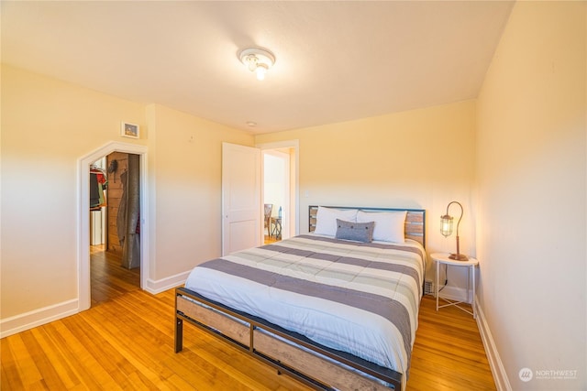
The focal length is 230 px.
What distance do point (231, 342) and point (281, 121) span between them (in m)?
3.05

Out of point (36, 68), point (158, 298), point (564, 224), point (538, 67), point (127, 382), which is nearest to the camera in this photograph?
point (564, 224)

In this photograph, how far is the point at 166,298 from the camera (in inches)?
112

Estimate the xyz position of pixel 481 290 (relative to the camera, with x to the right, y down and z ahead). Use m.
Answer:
(1.91, 0.97, 2.32)

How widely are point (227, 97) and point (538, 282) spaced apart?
3004mm

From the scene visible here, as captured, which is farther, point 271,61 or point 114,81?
point 114,81

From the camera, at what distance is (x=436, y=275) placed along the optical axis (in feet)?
9.45

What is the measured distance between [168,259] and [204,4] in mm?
2941

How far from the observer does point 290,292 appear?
1.44 m

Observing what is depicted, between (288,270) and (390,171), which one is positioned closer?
(288,270)

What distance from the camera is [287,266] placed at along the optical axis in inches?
74.5

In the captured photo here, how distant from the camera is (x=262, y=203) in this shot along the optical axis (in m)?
4.50

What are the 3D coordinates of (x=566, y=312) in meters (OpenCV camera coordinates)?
(0.99, 0.43, 0.83)

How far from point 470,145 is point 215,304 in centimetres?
327

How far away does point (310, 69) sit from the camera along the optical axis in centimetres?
210

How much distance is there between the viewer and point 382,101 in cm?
283

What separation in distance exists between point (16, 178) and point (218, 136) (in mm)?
2299

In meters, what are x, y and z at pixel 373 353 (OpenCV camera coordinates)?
(0.39, 0.77, 1.11)

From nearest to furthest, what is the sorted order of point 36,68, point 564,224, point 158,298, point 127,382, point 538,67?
point 564,224, point 538,67, point 127,382, point 36,68, point 158,298

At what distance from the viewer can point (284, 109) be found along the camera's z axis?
314cm

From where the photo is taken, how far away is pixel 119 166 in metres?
4.50

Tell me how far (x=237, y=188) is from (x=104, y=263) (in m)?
2.88

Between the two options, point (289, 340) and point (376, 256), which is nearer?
point (289, 340)
